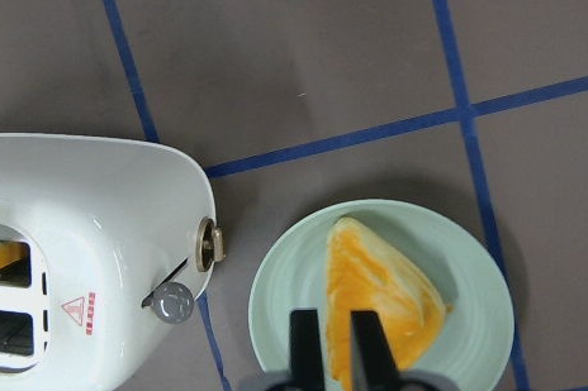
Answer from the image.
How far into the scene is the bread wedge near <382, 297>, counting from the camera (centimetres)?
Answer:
Around 41.8 cm.
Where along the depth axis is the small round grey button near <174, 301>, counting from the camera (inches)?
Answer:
Around 13.0 in.
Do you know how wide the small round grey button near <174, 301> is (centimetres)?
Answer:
Around 2.4 cm.
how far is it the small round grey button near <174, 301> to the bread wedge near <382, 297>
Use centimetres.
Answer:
Around 15.8 cm.
